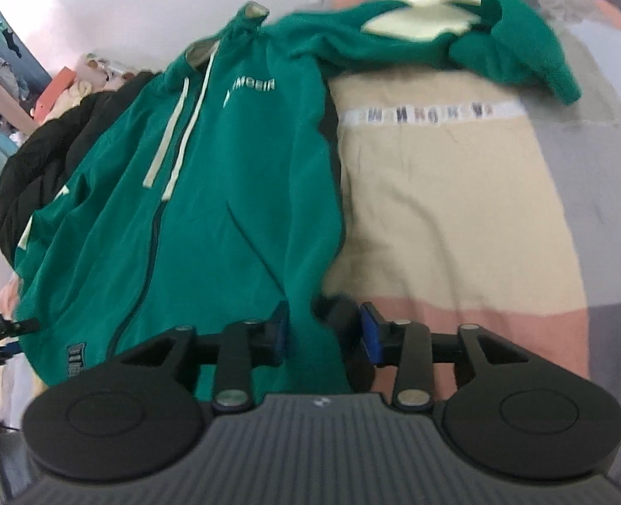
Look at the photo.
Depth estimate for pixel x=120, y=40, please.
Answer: 121.3cm
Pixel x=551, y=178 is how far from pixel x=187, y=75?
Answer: 64.7cm
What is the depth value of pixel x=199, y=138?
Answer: 40.0cm
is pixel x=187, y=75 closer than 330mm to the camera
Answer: no
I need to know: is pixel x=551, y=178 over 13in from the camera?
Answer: no
